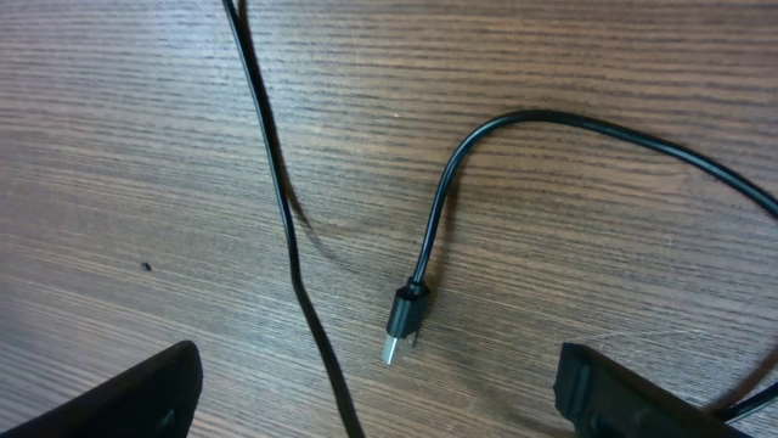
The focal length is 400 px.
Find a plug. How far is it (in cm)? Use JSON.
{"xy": [411, 297], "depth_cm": 13.5}
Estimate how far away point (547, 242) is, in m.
0.13
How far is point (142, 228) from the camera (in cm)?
17.7
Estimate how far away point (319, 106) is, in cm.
13.9
